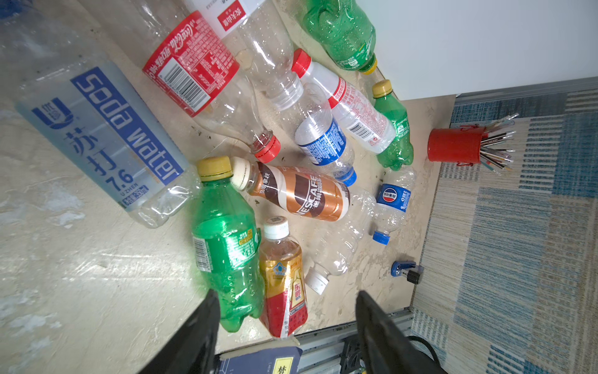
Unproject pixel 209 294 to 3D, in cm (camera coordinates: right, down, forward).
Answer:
(-3.3, 4.6, 8.9)

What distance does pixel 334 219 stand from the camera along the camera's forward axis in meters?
0.28

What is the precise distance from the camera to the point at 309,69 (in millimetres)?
256

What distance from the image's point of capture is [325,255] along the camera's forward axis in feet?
1.01

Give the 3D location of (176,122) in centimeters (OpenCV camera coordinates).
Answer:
(-10.6, -5.2, 20.0)

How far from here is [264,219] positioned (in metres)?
0.28

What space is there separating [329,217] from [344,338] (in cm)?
31.1

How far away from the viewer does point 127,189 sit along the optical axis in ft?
0.46

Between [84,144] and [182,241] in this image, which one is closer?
[84,144]

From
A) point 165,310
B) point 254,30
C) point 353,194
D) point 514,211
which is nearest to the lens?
point 254,30

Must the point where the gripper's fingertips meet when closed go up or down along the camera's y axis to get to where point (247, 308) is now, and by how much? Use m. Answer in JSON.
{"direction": "down", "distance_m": 0.065}

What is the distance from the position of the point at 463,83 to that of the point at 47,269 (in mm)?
567

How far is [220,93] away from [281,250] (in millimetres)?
166

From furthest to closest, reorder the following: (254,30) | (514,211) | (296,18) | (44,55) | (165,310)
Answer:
(514,211), (296,18), (165,310), (254,30), (44,55)

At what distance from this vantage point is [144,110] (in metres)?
0.14

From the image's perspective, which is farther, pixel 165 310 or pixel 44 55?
pixel 165 310

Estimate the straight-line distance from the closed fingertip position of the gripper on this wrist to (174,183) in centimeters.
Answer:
11.2

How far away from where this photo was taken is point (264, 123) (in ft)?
0.85

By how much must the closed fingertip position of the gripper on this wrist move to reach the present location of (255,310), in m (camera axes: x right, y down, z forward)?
(-0.031, 0.071, 0.117)

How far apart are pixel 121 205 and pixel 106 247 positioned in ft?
0.22

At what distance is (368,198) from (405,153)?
0.460ft

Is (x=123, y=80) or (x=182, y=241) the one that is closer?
(x=123, y=80)

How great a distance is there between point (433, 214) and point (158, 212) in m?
0.85

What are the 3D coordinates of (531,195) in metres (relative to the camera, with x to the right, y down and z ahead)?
(0.676, 0.039, 0.579)

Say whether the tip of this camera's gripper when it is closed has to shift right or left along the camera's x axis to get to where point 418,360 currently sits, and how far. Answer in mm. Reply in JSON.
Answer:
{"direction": "right", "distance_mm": 38}

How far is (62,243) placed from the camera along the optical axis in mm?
162

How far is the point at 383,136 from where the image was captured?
0.33 m
